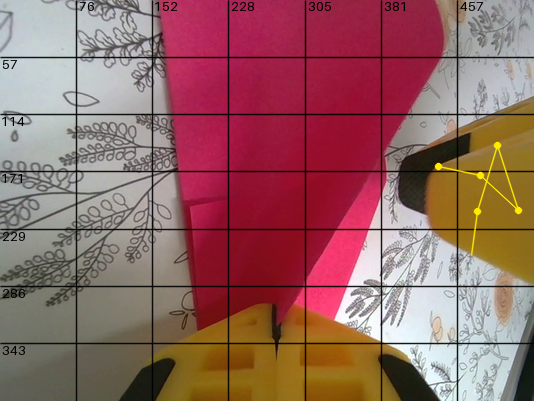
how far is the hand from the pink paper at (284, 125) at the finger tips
~60 millimetres
